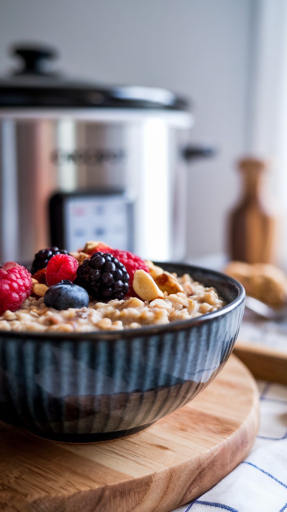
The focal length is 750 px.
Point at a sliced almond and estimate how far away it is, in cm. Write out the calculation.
Pixel: (146, 286)
Opposite edges: (134, 272), (155, 298)
Span in pixels = √((155 − 134)² + (298 − 272)²) = 33 px
Real span ≈ 1.4 cm
Distance from the camera = focal length × real span / span in pixels = 750 × 1.4 / 33 = 31.8 cm
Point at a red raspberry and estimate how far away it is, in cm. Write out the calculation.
Pixel: (130, 265)
Opposite edges: (124, 251), (136, 296)
Span in pixels = √((136 − 124)² + (296 − 251)²) = 47 px
Real span ≈ 2.2 cm
Distance from the camera = focal length × real span / span in pixels = 750 × 2.2 / 47 = 35.1 cm
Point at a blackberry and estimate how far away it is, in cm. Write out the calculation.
Pixel: (103, 277)
Opposite edges: (79, 265), (128, 288)
Span in pixels = √((128 − 79)² + (288 − 265)²) = 54 px
Real span ≈ 2.3 cm
Distance from the camera = focal length × real span / span in pixels = 750 × 2.3 / 54 = 31.9 cm
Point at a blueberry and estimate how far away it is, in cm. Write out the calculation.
Pixel: (66, 296)
Opposite edges: (44, 295), (88, 296)
Span in pixels = √((88 − 44)² + (296 − 295)²) = 44 px
Real span ≈ 1.8 cm
Distance from the camera = focal length × real span / span in pixels = 750 × 1.8 / 44 = 30.7 cm
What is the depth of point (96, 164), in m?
0.522
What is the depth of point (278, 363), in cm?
40.0
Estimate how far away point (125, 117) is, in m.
0.519
